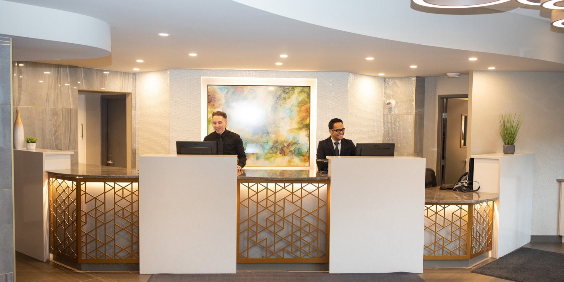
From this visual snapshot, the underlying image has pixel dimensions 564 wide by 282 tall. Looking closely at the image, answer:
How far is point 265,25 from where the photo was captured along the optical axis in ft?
14.0

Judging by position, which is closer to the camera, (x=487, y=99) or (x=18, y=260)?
(x=18, y=260)

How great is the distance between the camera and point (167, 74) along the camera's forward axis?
7484 mm

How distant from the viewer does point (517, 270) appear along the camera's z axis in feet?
17.0

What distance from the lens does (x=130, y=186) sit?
4.75 metres

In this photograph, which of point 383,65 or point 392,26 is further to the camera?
point 383,65

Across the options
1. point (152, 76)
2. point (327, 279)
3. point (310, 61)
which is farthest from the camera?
point (152, 76)

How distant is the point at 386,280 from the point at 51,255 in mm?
3838

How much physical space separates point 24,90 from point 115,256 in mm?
3416

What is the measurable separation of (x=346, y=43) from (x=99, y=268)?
3670 millimetres

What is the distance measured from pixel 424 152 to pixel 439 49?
3493mm

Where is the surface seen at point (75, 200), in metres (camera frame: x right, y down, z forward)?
(-2.20, 0.64, 4.78)

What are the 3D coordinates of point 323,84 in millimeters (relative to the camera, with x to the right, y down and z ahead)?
(710, -970, 7633)

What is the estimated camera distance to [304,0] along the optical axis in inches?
161

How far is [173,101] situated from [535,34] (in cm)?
537

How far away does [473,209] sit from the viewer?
16.9 ft

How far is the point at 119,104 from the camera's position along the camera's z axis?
8.27m

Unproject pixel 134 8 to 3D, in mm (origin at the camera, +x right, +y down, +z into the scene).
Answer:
(-1214, -1089, 3670)

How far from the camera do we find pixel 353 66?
6898 millimetres

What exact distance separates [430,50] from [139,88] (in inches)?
198

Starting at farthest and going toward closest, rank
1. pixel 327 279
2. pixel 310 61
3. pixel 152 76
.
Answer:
1. pixel 152 76
2. pixel 310 61
3. pixel 327 279

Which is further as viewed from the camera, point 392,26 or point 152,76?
point 152,76

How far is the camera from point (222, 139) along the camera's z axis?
581 centimetres
